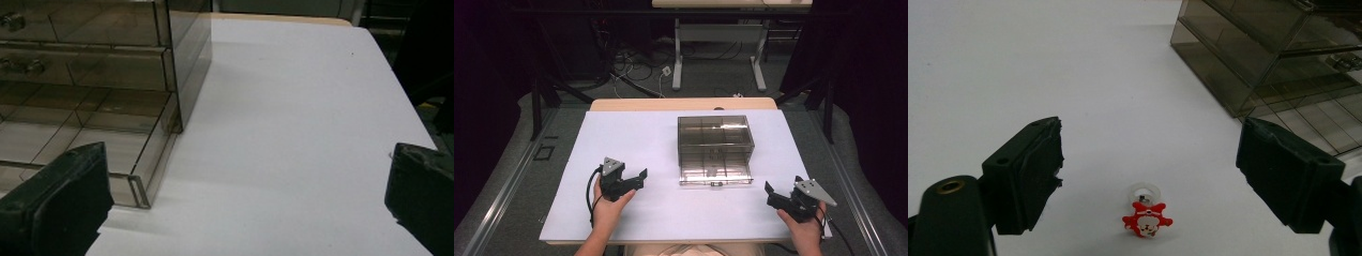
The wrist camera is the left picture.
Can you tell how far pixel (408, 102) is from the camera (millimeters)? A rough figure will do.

around 269 millimeters

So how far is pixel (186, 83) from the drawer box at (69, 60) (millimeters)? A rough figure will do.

around 83 millimeters

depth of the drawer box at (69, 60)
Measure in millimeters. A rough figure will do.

around 206 millimeters

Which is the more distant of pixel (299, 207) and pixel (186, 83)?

pixel (186, 83)

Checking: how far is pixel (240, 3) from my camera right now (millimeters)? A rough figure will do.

around 1467 millimeters

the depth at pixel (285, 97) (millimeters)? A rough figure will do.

around 275 millimeters

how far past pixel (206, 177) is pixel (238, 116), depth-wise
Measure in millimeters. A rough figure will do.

around 55 millimeters

